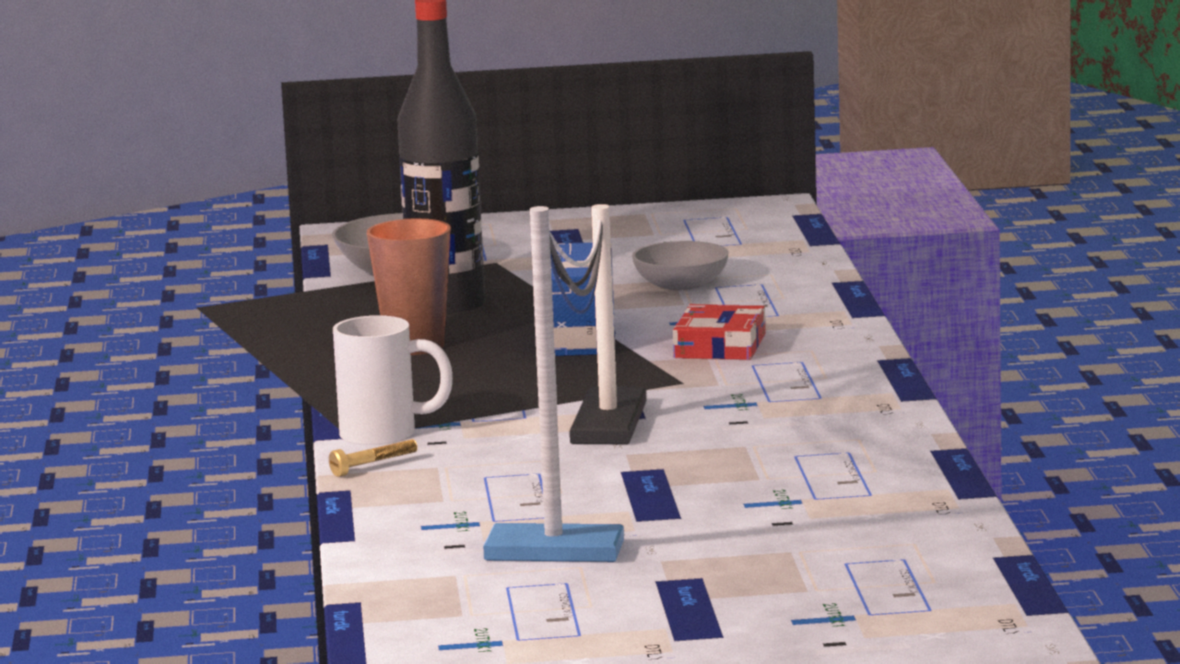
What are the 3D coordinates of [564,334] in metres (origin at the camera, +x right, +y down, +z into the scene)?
(-0.023, 0.002, 3.302)

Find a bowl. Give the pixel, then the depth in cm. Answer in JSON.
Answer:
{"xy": [680, 264], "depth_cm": 355.5}

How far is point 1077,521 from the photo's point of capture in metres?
4.775

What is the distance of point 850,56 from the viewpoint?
6.469 meters

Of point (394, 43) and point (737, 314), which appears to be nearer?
point (737, 314)

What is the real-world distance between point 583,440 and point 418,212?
0.459 metres

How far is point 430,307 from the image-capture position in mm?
3319

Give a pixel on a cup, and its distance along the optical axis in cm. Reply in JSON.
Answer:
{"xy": [412, 274], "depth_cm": 330.0}

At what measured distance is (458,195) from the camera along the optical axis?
3.429 m

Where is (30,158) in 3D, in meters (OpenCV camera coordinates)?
(-1.004, -0.312, 6.417)

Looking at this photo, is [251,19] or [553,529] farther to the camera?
[251,19]

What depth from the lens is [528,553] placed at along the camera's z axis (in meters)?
2.788

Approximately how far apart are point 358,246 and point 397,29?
324.8 cm

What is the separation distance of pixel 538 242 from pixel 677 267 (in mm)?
750

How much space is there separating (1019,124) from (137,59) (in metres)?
1.598

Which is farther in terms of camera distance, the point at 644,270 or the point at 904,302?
the point at 904,302

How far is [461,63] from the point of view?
6.847m

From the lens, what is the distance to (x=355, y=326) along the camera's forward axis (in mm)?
3113

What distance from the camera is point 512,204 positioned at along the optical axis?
12.593 feet
